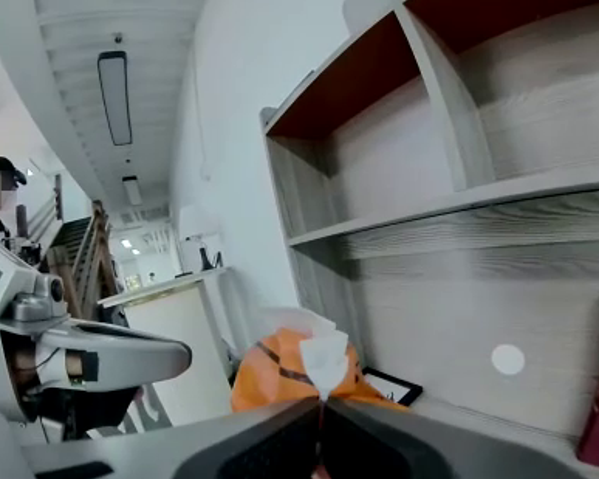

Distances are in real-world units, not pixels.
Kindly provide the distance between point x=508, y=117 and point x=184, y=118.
About 225.9 cm
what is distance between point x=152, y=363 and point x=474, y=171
About 30.7 cm
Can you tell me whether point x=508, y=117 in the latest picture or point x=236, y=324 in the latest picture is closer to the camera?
Point x=508, y=117 in the latest picture
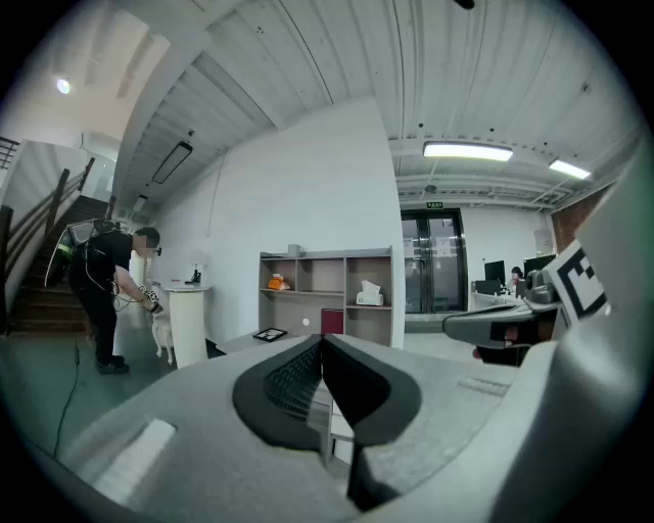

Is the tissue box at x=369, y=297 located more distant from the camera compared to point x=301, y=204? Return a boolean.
False
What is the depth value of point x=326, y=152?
About 111.4 cm
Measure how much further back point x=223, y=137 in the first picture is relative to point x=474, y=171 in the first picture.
About 87.6 cm
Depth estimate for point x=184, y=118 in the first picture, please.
About 189.5 cm
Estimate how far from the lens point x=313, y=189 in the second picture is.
About 111.7 cm
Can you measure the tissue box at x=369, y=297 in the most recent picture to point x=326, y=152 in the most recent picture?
About 115.3 cm
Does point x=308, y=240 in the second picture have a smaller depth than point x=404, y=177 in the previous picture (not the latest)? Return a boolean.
False
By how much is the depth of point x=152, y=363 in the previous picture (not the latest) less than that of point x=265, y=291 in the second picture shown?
96.2 cm
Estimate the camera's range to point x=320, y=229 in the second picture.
About 106.4 cm
